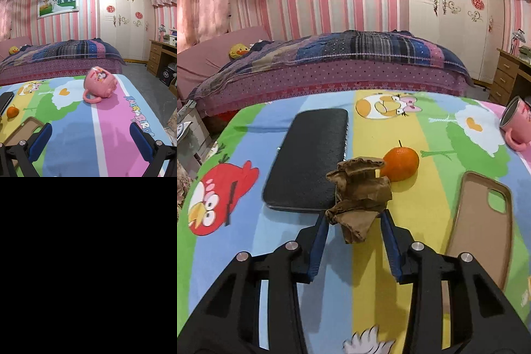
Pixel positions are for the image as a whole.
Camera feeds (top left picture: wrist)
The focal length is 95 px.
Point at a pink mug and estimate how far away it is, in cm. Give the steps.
Location: (100, 86)
Opposite edges: (90, 103), (106, 70)
Size in the image = √((106 − 90)² + (103 − 70)²) = 37 px
Actual size ≈ 9.7 cm
Distance from the camera = focal length × actual size ÷ size in the image = 95 × 9.7 ÷ 37 = 24.9 cm
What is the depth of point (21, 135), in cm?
15.9
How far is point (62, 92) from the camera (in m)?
0.289
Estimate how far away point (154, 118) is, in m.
0.195
